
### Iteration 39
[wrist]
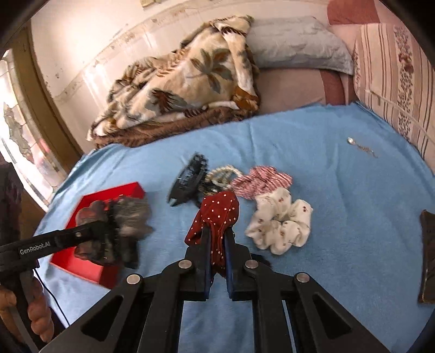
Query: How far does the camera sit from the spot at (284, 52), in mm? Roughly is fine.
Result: Roughly 345 millimeters
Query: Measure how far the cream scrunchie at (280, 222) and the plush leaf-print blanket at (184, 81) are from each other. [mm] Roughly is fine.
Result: Roughly 468 millimeters
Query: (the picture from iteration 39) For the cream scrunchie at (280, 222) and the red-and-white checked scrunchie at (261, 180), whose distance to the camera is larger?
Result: The red-and-white checked scrunchie

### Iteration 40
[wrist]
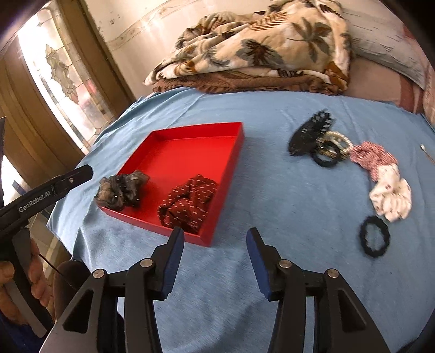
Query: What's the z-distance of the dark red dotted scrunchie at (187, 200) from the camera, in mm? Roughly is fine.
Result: Roughly 202 millimeters
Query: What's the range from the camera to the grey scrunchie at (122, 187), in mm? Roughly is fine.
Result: Roughly 257 millimeters
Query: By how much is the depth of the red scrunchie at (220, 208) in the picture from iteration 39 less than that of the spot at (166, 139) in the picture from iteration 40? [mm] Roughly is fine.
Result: 266 millimeters
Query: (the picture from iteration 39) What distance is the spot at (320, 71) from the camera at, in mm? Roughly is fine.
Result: Roughly 378 millimeters
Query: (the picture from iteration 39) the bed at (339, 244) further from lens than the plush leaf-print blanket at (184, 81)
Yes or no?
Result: No
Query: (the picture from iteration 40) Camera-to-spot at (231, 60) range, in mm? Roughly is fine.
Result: Roughly 416 millimeters
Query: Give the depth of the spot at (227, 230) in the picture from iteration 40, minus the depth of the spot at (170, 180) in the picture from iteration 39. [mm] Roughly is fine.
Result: -160 millimeters
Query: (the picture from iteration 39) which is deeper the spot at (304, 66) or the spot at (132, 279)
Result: The spot at (304, 66)
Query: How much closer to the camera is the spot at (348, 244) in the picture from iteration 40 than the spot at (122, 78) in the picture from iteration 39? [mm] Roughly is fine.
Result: 515 millimeters
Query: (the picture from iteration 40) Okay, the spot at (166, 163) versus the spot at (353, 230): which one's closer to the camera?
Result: The spot at (353, 230)
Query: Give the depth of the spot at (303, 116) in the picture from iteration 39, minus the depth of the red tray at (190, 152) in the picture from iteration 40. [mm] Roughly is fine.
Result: 73 millimeters
